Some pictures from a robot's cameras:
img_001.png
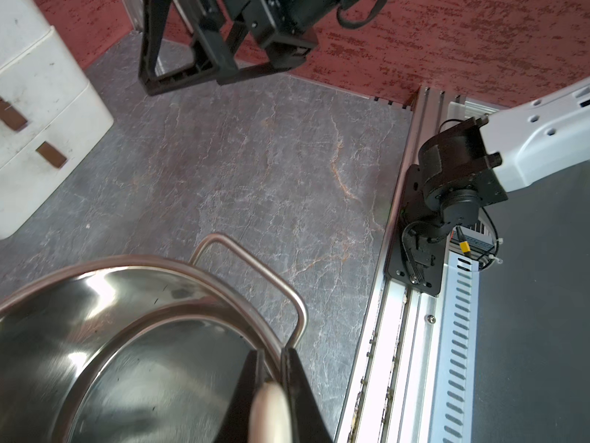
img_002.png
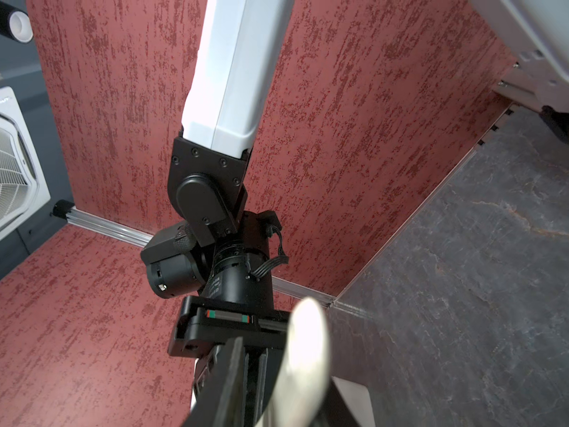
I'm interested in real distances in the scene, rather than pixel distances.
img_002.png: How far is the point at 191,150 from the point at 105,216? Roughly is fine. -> About 32 in
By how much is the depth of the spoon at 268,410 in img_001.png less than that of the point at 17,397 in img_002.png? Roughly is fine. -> 16 in
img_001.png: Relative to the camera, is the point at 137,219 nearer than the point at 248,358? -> No
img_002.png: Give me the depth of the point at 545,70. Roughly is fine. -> About 7 in
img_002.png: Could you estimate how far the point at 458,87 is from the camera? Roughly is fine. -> About 19 in
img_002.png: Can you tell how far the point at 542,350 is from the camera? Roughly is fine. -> About 12 in
